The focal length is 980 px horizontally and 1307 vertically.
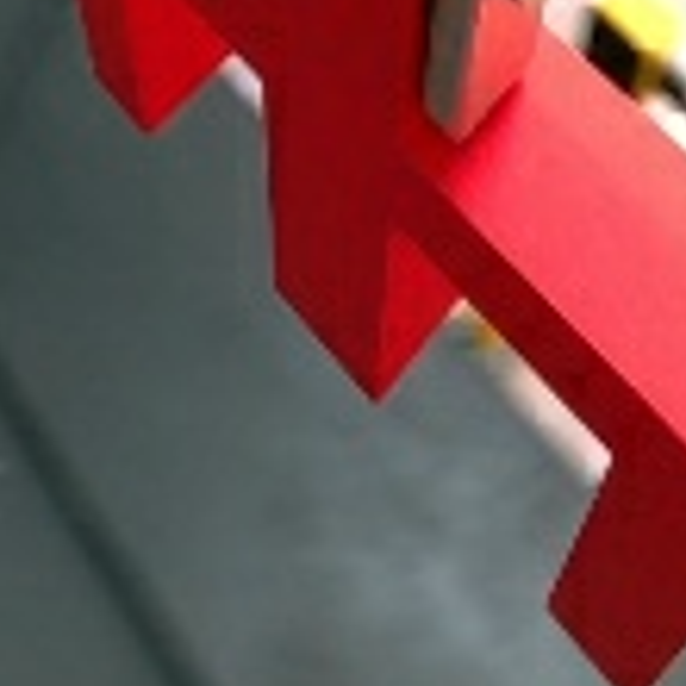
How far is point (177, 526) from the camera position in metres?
0.51

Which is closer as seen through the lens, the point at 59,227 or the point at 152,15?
the point at 152,15

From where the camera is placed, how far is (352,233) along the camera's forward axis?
0.17 metres

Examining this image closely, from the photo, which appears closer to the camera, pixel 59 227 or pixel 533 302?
pixel 533 302

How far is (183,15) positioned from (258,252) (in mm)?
352

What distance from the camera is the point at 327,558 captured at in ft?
1.64

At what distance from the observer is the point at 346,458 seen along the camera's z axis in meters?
0.52

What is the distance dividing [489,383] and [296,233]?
1.217 feet

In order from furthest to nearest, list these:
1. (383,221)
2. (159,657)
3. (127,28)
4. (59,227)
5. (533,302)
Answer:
(59,227) → (159,657) → (127,28) → (383,221) → (533,302)

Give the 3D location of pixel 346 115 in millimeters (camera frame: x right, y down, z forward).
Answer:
(0, -26, 147)

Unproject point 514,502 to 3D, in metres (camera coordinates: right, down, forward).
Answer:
(0.088, 0.060, 0.515)

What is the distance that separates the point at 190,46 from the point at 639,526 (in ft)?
0.43

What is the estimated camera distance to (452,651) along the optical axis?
485 millimetres

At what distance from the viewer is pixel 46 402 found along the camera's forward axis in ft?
1.74

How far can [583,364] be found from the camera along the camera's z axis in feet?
0.44

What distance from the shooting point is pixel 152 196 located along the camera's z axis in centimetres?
58.1

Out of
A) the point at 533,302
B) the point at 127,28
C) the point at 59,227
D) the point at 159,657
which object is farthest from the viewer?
the point at 59,227

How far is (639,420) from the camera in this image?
131 mm

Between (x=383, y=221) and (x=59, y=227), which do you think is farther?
(x=59, y=227)

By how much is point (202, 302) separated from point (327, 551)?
5.12 inches

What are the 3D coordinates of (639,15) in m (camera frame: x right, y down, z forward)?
(0.161, -0.134, 0.521)

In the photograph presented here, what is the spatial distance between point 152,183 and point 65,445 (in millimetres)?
133
